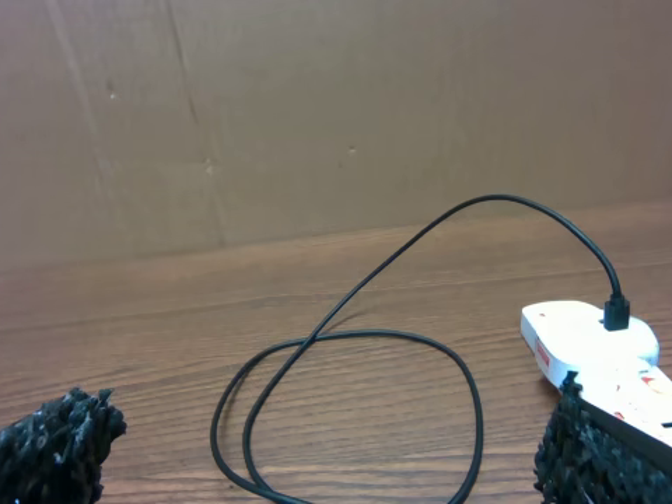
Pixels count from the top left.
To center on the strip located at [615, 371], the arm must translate right.
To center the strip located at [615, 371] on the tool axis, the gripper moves 18 centimeters to the right and 12 centimeters down.
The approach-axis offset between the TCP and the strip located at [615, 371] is 15 centimeters.
